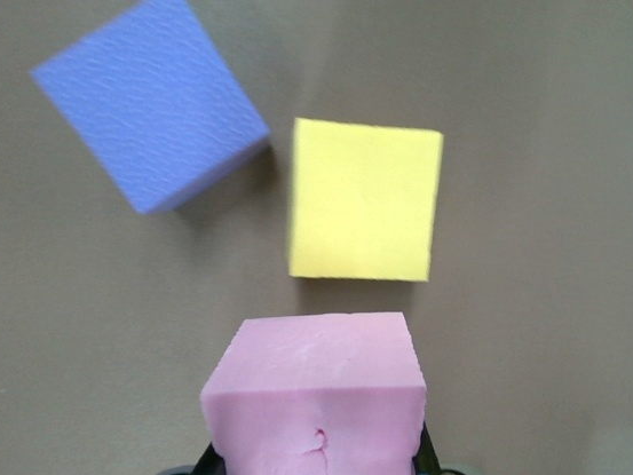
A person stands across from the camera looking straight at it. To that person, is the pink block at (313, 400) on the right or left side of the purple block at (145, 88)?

Left

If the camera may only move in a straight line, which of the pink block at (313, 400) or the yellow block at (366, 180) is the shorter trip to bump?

The pink block

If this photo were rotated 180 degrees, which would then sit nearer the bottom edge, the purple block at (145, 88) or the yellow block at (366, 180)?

The purple block

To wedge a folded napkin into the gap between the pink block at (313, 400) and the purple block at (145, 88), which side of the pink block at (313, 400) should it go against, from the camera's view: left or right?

Left

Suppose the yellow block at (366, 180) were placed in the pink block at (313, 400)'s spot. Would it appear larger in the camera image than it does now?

Yes

